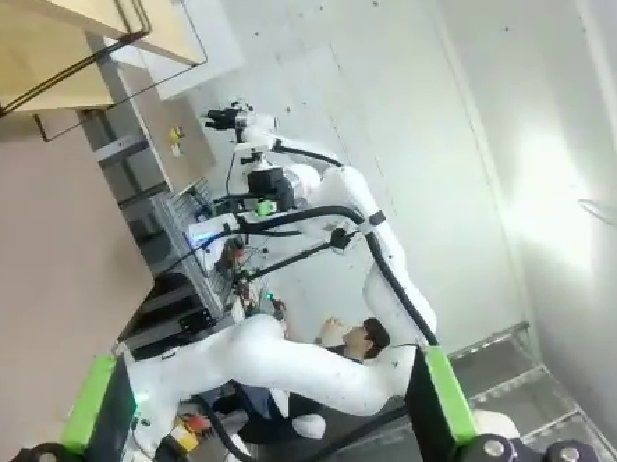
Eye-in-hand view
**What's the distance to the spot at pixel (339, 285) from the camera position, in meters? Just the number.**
3.992

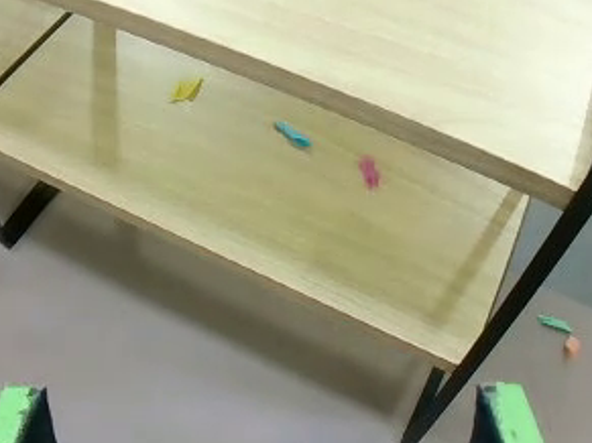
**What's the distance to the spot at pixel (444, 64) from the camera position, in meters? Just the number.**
0.324

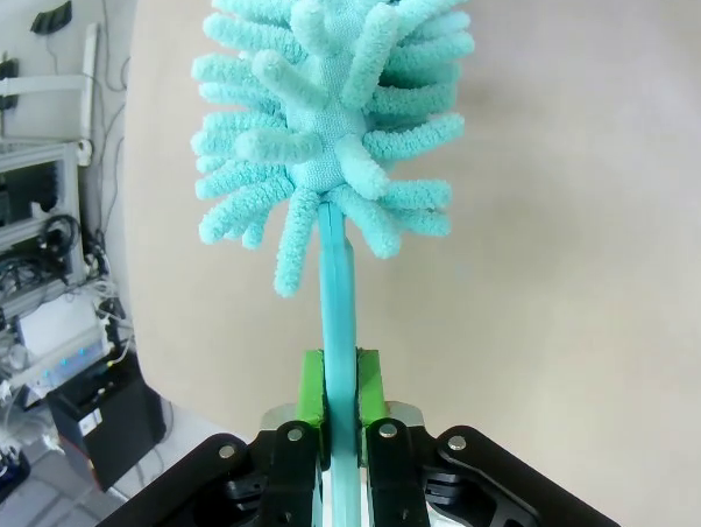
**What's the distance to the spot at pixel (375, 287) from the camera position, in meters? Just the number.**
0.252

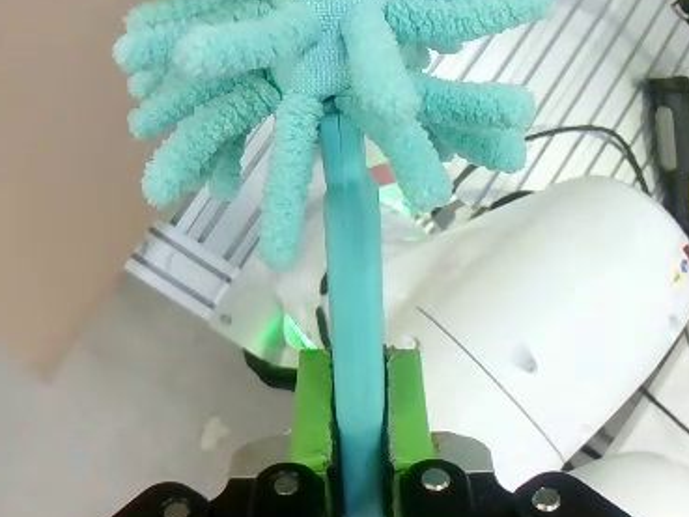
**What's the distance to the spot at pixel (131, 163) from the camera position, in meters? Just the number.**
0.468

